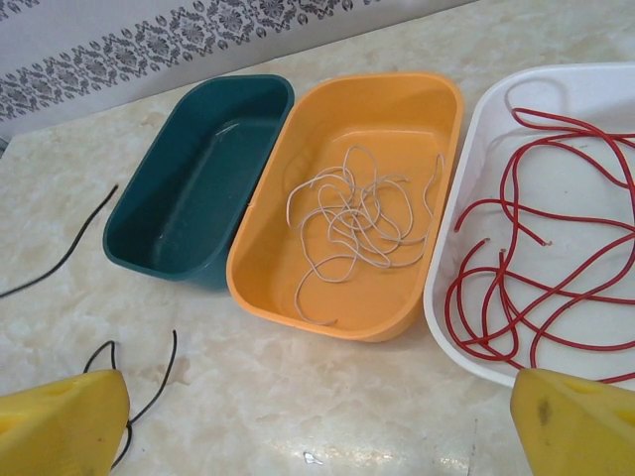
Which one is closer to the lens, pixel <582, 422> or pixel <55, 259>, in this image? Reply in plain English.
It's pixel <582, 422>.
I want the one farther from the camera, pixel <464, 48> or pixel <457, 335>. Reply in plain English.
Pixel <464, 48> is further away.
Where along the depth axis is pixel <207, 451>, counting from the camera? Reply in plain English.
Maybe 327mm.
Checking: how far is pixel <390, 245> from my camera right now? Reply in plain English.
Around 349mm.
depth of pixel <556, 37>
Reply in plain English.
That's 390mm.
